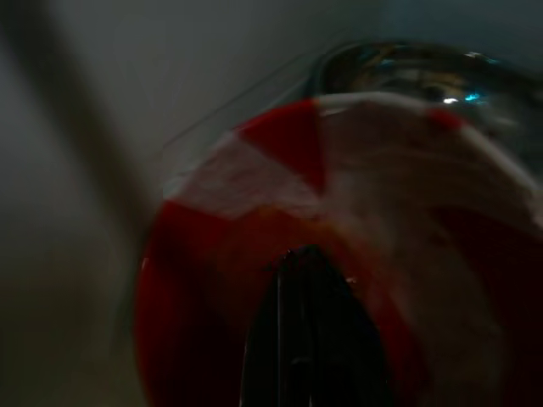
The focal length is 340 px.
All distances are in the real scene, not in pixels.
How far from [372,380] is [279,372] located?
0.018 metres

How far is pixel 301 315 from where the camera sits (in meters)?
0.078

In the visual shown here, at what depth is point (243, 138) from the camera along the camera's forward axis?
0.166 metres

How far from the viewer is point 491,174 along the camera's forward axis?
0.432ft

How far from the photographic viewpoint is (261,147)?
0.172m

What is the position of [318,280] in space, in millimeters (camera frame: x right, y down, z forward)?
(12, 21, 87)

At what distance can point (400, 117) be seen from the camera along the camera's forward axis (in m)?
0.144

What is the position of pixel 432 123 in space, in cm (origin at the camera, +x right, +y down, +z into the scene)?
(6.5, -3.0, 13.7)

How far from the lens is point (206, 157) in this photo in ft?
0.532

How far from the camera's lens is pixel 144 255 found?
0.148 m

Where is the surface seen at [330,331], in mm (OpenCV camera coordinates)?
(13, 29, 73)

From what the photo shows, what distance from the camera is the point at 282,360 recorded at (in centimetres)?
6.9

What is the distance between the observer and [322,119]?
0.161 metres
